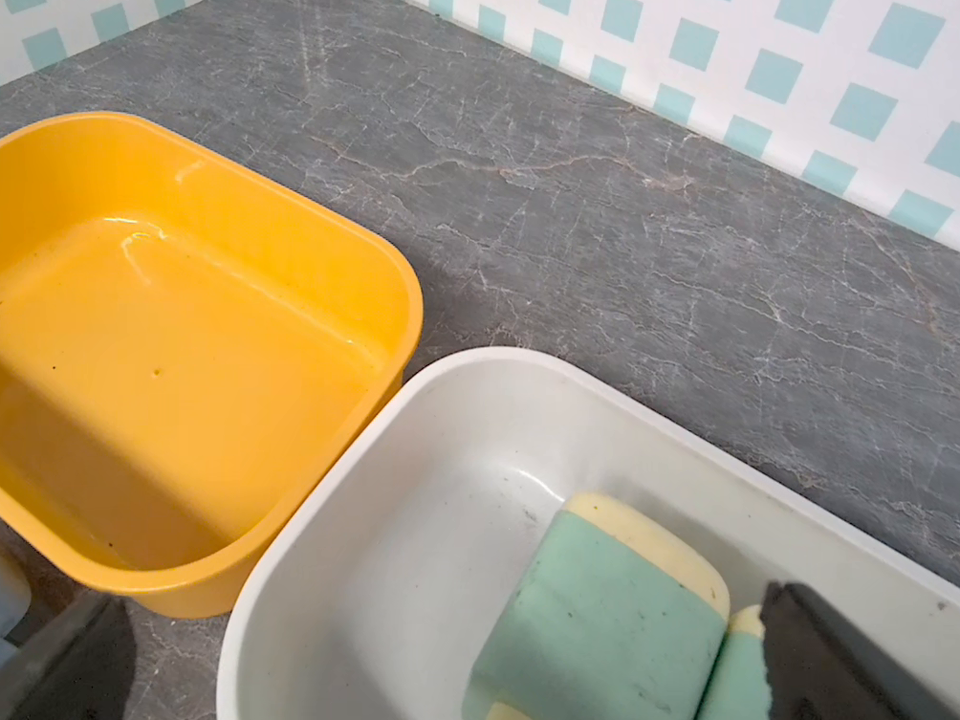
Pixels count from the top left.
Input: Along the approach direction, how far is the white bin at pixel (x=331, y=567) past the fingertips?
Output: Roughly 10.1 centimeters ahead of the tips.
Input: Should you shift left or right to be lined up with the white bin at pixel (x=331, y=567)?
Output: Left, I think.
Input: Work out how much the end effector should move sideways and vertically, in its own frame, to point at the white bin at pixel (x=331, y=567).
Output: Go 4.1 centimeters left and 10.2 centimeters down.
